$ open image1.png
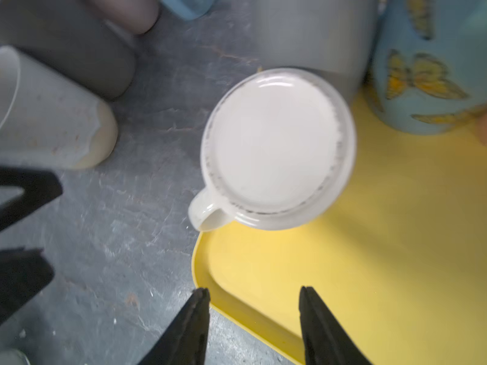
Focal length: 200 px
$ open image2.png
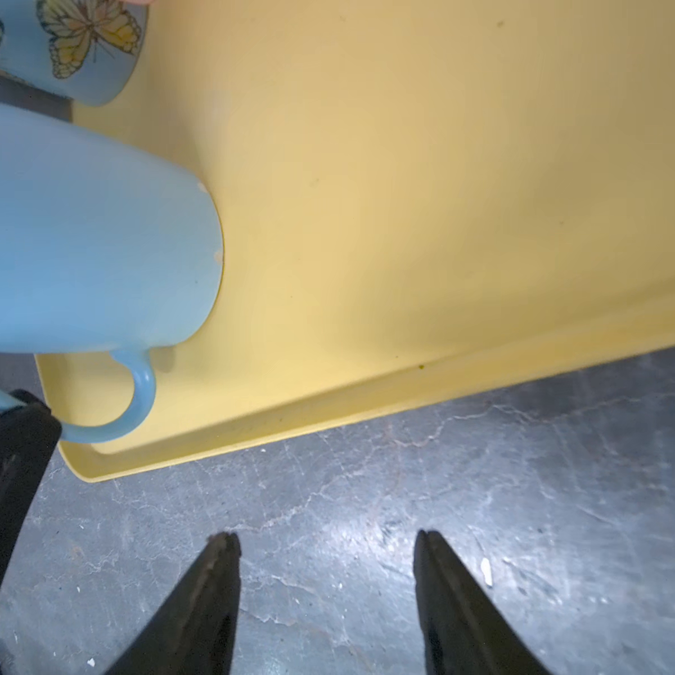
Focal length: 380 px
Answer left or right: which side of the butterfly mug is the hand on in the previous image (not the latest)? left
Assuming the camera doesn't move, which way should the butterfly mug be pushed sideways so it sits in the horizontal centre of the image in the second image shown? right
